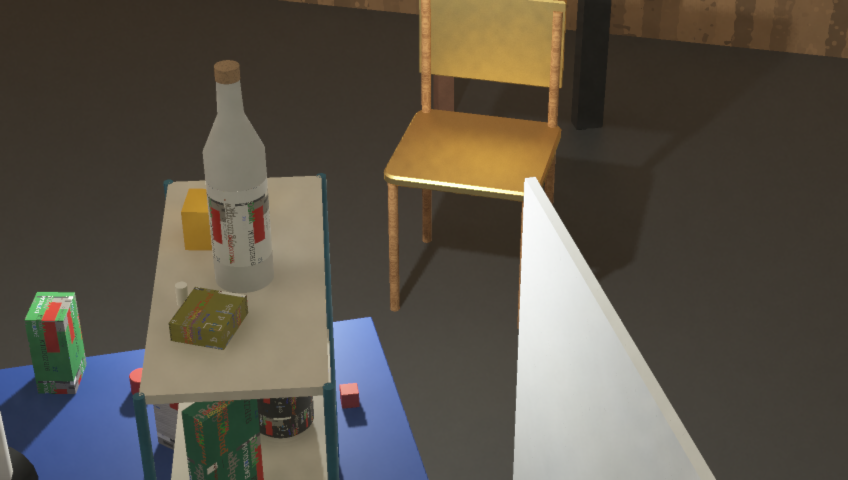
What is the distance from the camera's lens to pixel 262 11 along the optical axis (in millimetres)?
6034

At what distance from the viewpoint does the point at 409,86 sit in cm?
544.9

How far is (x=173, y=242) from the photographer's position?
1.94 m

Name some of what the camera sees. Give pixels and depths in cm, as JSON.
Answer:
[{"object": "bottle", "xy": [237, 191], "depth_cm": 175.6}]

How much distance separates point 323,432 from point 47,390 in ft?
2.41

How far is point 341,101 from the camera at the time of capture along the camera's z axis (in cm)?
534.8

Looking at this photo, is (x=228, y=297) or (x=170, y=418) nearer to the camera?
(x=228, y=297)

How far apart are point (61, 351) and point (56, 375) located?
0.06 meters

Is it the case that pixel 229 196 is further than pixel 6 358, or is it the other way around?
pixel 6 358

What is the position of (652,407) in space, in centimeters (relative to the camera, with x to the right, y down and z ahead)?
(33.8, 24.7, 213.4)

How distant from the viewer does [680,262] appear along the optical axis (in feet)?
14.57

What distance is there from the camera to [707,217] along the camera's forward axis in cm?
465.9

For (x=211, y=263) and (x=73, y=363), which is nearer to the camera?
(x=211, y=263)

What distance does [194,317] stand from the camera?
1745 mm

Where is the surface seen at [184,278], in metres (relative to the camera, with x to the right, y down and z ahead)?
(-0.309, 0.050, 1.866)

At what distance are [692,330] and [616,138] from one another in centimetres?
114.2

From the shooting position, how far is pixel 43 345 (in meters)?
2.48

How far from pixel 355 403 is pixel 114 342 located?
1.78 meters
